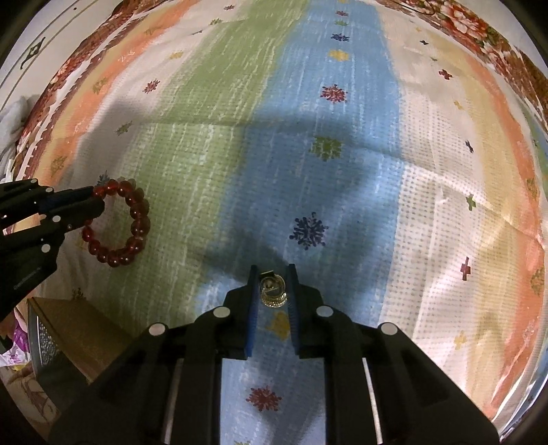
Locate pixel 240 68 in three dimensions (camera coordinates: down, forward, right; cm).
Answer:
(-14.7, 16.1, -3.2)

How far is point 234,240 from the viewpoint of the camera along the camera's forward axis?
0.425ft

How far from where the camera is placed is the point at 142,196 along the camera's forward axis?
5.46 inches

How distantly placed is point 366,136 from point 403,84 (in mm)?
93

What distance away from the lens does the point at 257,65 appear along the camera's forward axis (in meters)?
0.16

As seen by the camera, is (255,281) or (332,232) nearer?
(255,281)

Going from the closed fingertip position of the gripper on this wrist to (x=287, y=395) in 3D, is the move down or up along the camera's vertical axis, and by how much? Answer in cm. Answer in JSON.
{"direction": "down", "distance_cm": 7.7}

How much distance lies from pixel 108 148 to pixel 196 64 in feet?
0.42

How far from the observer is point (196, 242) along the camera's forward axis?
0.13m

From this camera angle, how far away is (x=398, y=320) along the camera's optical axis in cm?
10.9

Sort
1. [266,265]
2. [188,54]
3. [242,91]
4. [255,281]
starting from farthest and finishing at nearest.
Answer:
[188,54]
[242,91]
[266,265]
[255,281]

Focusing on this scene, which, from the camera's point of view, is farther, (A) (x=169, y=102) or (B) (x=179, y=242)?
(A) (x=169, y=102)

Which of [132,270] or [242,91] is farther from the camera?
[242,91]

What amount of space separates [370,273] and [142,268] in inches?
6.18

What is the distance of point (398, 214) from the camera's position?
0.408 ft

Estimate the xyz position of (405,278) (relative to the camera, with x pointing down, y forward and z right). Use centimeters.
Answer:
(3.8, 11.5, 8.6)

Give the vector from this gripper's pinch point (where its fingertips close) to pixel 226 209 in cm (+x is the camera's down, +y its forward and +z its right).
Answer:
(-4.4, 0.5, -3.2)

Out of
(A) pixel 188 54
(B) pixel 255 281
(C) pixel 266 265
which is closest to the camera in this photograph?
(B) pixel 255 281

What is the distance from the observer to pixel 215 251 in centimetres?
12.9

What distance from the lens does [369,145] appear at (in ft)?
0.44

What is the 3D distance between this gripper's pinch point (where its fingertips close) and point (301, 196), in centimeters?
5.5

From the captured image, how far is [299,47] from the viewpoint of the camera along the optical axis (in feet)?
0.54

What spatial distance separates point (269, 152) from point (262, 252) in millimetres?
67

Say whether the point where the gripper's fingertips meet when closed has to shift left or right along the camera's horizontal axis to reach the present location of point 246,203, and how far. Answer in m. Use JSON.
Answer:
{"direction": "left", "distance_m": 0.019}

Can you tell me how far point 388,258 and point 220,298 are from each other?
0.360 feet

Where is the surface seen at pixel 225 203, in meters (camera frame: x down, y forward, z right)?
(-0.012, 0.135, -0.031)

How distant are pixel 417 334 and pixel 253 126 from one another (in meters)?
0.19
